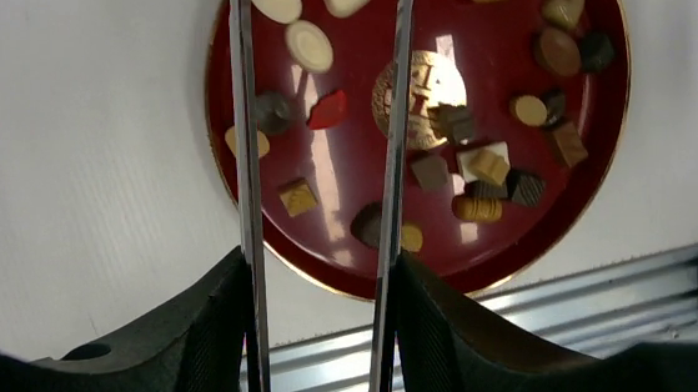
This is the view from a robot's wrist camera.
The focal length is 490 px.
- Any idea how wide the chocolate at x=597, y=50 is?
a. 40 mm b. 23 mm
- b
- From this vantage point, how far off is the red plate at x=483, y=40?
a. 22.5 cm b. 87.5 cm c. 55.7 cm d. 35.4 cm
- d
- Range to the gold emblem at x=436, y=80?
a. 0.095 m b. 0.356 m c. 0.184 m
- b
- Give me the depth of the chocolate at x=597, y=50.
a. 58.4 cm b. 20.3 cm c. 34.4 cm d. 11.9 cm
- c
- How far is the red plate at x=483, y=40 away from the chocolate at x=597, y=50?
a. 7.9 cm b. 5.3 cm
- a
